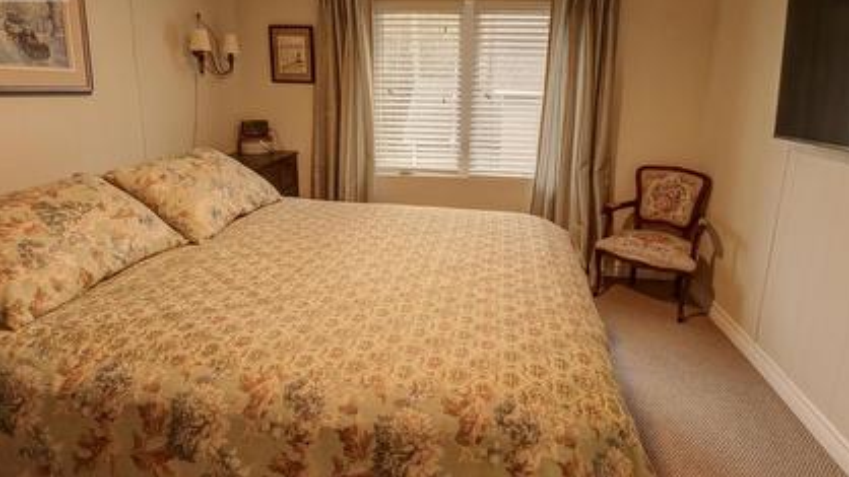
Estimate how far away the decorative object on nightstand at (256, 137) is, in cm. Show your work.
Opposite edges: (237, 137), (274, 137)
Real size ≈ 27.0 cm
Apparent size = 274 - 237 = 37 px
Focal length ≈ 480 px
Distance from the camera = focal length · real size / apparent size = 480 · 27.0 / 37 = 350.3 cm
